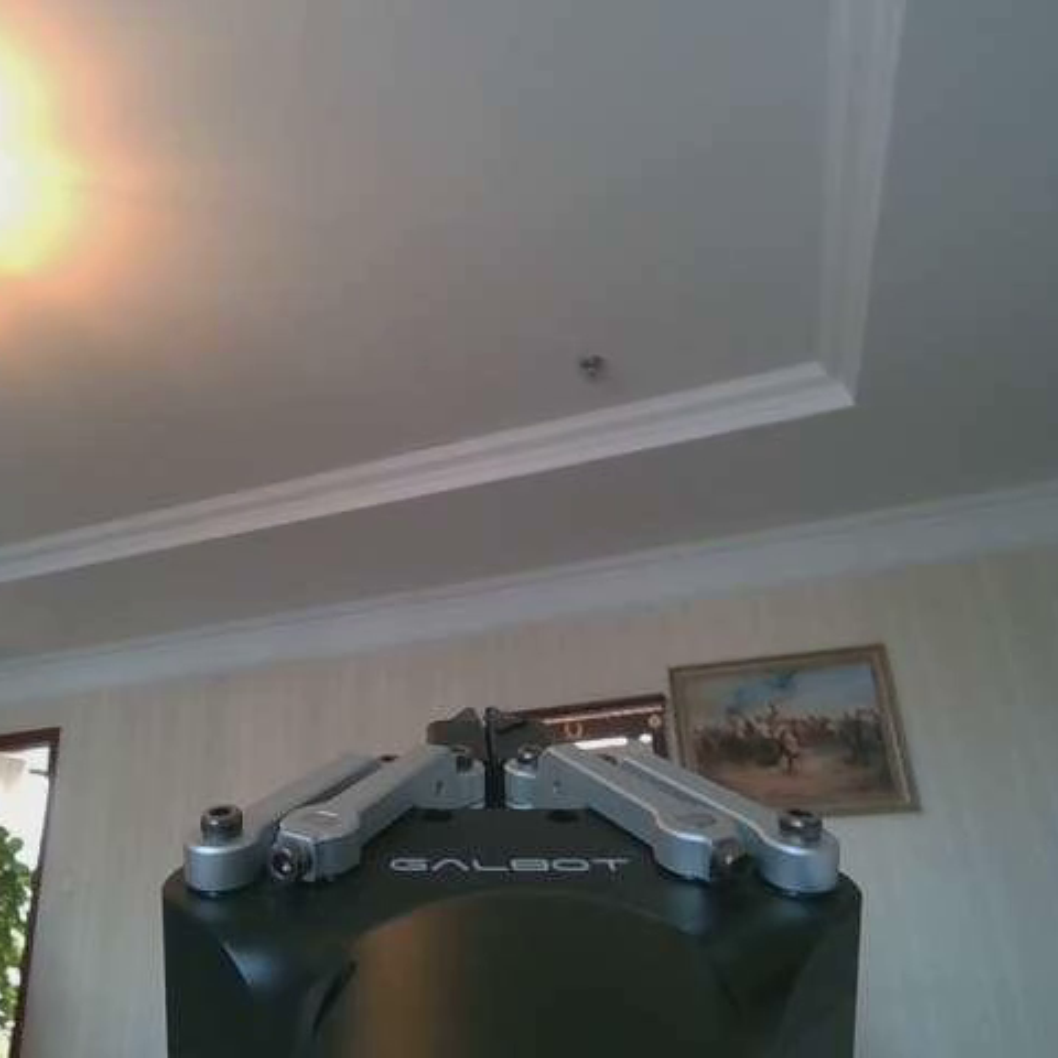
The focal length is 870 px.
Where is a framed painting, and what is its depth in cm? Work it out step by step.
Location: (792, 728)
Opposite edges: (685, 751), (900, 726)
Size in the image = sqrt((900 - 685)**2 + (751 - 726)**2) = 216 px
Real size ~ 77.6 cm
Distance = focal length * real size / size in the image = 870 * 77.6 / 216 = 312.6 cm
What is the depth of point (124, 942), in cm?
396.3
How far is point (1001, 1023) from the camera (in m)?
2.749
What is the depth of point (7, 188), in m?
1.890
